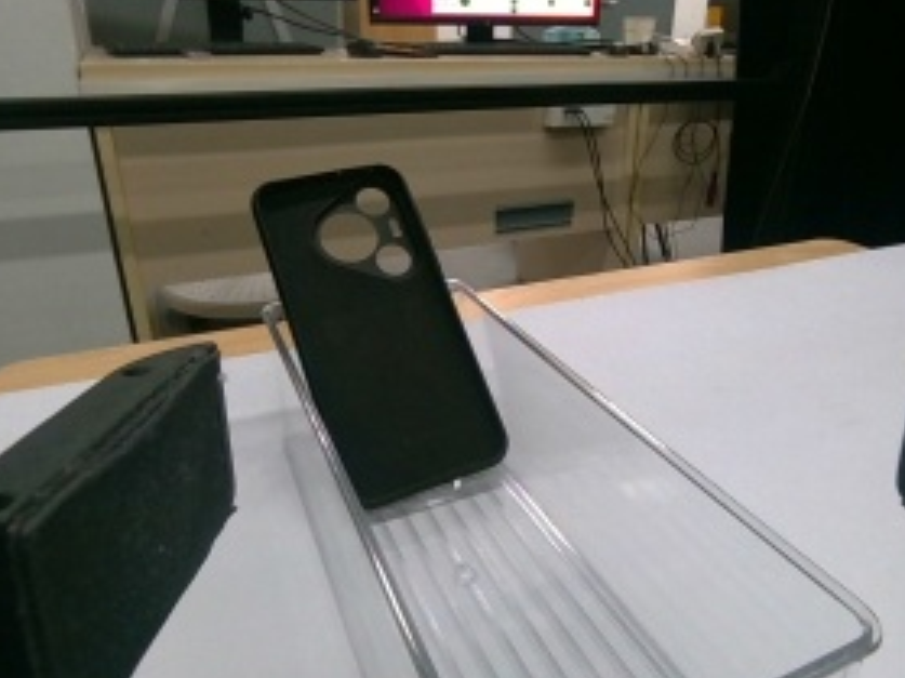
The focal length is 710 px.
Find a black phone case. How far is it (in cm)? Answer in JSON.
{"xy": [387, 358], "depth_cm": 32.9}
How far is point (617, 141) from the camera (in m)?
1.704
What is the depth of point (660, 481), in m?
0.221
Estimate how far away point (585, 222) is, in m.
1.765
